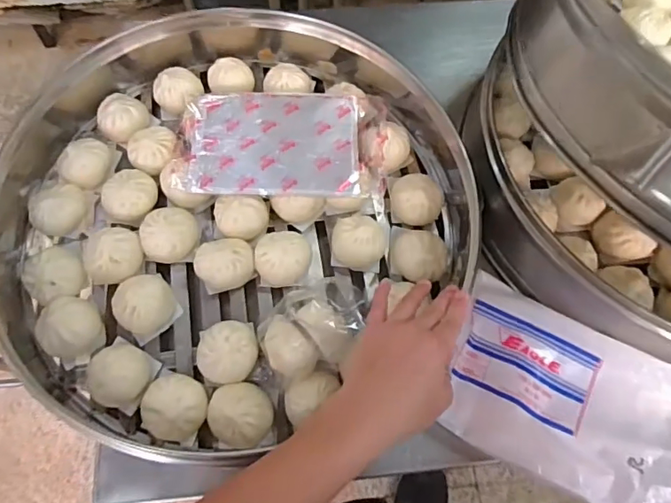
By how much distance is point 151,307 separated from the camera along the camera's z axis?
0.57 m

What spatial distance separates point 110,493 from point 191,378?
0.15 metres

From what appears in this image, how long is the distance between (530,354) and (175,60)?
63.8 centimetres

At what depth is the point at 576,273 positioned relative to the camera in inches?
22.93

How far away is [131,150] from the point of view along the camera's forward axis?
657mm

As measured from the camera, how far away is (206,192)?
2.042 ft

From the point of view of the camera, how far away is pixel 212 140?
2.094 feet

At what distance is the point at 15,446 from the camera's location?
4.640ft

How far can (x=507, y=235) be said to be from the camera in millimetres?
655

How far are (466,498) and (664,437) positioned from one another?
0.96 meters

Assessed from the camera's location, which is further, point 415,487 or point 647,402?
point 415,487

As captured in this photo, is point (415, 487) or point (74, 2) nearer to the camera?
point (415, 487)

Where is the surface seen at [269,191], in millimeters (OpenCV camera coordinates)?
(-82, -74, 624)

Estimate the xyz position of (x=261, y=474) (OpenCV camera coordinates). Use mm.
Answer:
(-61, 178, 426)

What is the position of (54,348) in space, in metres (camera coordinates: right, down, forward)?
(-0.316, 0.108, 0.576)

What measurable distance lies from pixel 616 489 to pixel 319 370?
33.4cm

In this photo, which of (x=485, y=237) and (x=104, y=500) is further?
(x=485, y=237)

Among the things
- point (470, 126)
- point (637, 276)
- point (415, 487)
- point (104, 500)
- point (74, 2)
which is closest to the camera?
point (104, 500)

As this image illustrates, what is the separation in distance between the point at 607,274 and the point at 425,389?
332 mm

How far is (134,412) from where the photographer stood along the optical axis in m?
0.57

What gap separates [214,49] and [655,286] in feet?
2.26

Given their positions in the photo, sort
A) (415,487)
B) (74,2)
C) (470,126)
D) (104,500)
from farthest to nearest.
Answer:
1. (74,2)
2. (415,487)
3. (470,126)
4. (104,500)

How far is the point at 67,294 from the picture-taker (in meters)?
0.60
